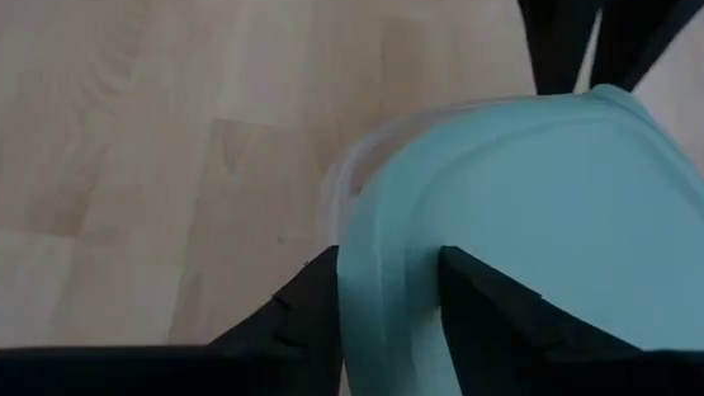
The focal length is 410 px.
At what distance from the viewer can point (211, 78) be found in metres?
0.210

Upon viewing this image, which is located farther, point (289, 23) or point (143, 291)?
point (289, 23)

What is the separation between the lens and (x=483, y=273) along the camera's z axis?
8.5 centimetres

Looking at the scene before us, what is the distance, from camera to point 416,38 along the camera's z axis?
0.254 metres

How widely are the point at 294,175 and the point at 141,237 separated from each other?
0.073 meters

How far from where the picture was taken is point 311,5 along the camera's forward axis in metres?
0.243

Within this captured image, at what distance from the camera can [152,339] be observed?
6.47 inches

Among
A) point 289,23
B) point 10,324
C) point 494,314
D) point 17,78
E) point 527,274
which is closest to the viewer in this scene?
point 494,314

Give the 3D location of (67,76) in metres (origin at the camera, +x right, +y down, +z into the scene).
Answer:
(-0.135, -0.057, 0.192)

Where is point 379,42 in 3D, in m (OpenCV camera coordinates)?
(0.017, -0.094, 0.246)

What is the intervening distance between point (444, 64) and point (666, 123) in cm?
16.9

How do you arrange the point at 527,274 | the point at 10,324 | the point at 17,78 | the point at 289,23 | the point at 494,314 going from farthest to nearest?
the point at 289,23 → the point at 17,78 → the point at 10,324 → the point at 527,274 → the point at 494,314

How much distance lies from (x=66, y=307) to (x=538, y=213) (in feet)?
0.584

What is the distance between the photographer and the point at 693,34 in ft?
1.087

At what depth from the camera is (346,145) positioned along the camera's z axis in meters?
0.216

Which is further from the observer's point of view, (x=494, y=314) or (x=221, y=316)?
(x=221, y=316)

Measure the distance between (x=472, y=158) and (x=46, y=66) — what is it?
19.9cm

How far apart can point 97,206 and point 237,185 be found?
6.0 centimetres

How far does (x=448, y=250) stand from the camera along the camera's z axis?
0.100 metres

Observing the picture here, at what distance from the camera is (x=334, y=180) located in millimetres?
207

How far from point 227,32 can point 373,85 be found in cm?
8.5

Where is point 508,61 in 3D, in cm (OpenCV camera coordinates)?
(10.2, -9.0, 26.8)
